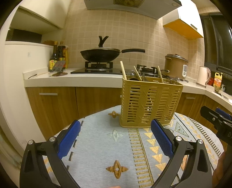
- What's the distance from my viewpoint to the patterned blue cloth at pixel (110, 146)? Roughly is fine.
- 0.19 meters
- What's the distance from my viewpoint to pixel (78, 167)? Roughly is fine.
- 0.13 meters
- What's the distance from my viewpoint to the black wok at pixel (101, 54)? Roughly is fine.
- 0.54 meters
